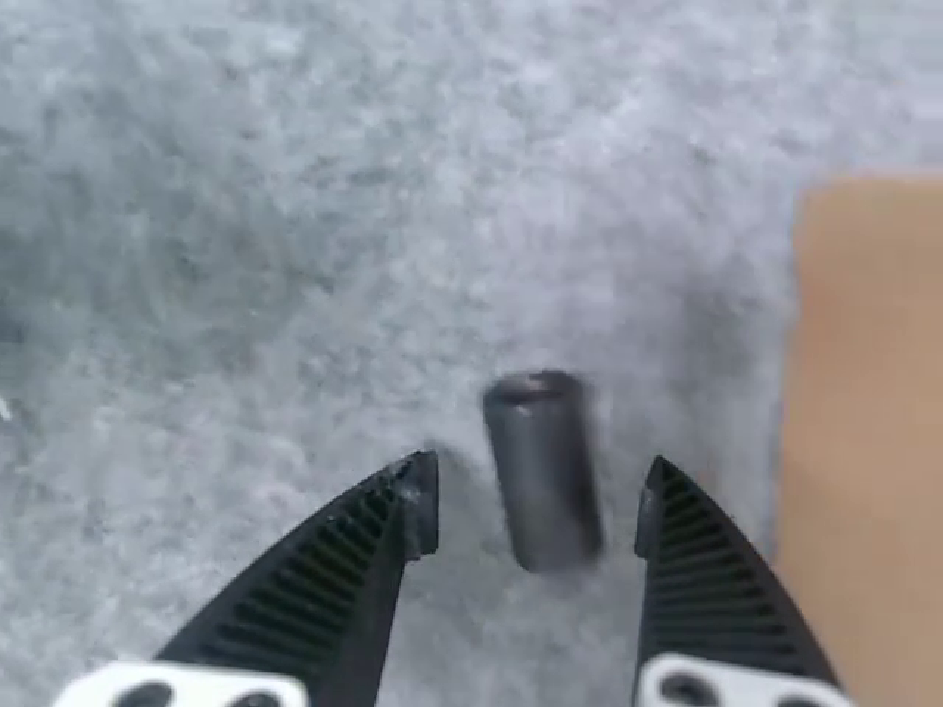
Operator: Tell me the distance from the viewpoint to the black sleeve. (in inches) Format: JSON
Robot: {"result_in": 4.8}
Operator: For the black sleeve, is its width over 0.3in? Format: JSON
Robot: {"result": true}
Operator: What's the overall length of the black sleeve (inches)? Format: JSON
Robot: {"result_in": 1.5}
